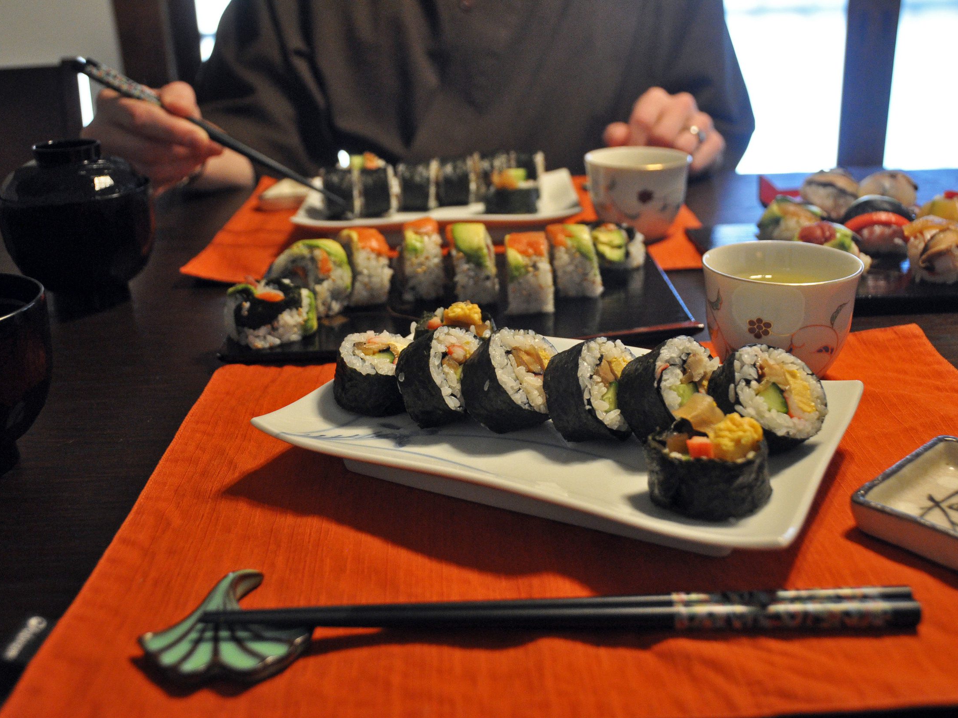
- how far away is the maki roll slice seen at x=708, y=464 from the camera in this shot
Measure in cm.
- 32.1 centimetres
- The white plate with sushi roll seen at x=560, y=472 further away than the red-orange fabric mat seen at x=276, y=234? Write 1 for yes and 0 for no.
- 0
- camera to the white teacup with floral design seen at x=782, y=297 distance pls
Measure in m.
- 0.437 metres
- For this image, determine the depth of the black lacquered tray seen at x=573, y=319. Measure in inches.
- 21.5 inches
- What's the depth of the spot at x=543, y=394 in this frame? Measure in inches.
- 15.6 inches
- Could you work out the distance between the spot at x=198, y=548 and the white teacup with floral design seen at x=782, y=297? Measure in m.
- 0.261 metres
